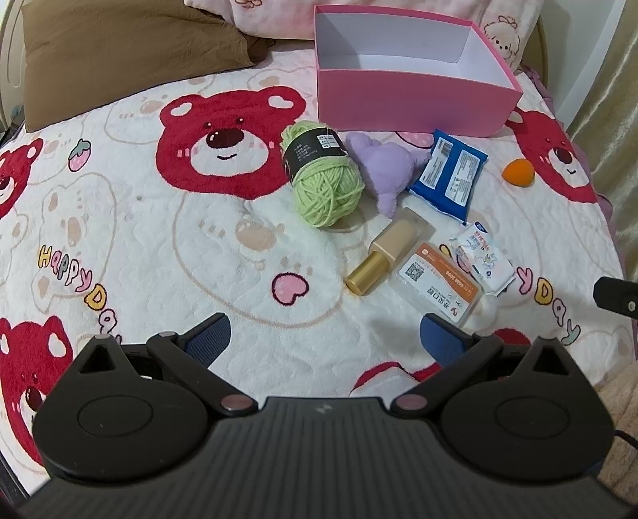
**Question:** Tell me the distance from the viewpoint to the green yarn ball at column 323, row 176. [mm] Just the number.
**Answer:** 284

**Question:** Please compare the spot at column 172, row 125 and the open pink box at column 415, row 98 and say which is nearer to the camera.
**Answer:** open pink box at column 415, row 98

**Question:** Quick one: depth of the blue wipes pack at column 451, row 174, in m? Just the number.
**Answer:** 0.351

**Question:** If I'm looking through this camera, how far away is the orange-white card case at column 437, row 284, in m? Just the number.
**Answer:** 0.281

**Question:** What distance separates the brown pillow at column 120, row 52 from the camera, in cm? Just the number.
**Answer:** 36.2

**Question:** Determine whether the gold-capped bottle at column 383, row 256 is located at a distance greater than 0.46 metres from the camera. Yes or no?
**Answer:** No

